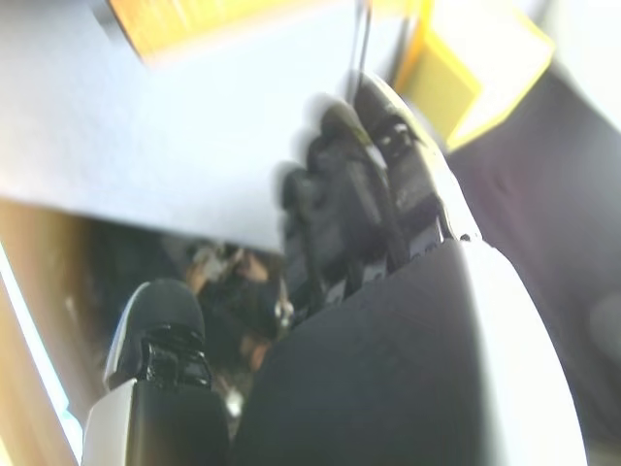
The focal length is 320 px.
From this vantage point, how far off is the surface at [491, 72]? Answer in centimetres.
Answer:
Depth: 31.8 cm.
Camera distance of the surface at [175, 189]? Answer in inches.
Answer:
Looks like 12.9 in.
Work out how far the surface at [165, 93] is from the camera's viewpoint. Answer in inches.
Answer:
It's about 9.1 in away.
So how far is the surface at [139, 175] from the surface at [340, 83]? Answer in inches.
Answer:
Close to 8.4 in.
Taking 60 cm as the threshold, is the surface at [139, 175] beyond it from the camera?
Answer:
no
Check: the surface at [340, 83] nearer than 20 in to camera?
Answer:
yes
